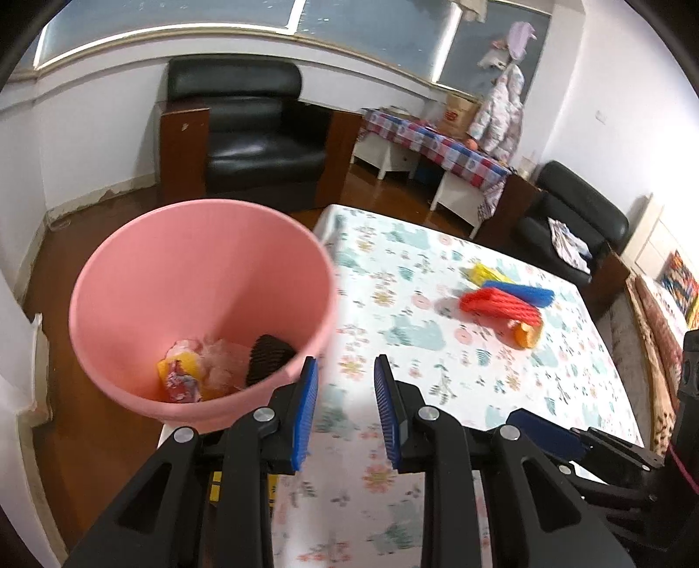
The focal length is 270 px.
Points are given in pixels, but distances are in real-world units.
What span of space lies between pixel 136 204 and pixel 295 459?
1.632m

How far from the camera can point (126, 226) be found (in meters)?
0.188

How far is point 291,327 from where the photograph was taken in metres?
0.312

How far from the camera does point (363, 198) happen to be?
5.443 ft

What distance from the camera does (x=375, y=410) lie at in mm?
179

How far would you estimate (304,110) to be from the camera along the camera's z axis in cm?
110.5

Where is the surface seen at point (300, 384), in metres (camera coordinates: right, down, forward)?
(-0.018, 0.034, 0.099)

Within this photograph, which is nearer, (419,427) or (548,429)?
(419,427)

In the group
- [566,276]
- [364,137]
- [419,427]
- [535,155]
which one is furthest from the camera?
[364,137]

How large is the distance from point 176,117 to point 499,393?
1.056m

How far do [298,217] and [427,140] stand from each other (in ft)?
3.524

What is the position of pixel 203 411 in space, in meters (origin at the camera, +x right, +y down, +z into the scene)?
(-0.075, 0.059, 0.115)

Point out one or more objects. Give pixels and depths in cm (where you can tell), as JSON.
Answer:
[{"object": "black sofa", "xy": [577, 214]}, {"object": "black armchair", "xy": [245, 131], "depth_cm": 111.7}, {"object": "low checked-cloth table", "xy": [433, 149], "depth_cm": 155.1}, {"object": "pink bin", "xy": [197, 280], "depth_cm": 29.1}]

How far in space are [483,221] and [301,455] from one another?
1.719m

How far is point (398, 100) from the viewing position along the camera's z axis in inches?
76.18

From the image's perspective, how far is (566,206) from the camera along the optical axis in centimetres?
132.4

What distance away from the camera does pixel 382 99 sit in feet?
6.064

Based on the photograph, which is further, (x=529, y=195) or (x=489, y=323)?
(x=529, y=195)
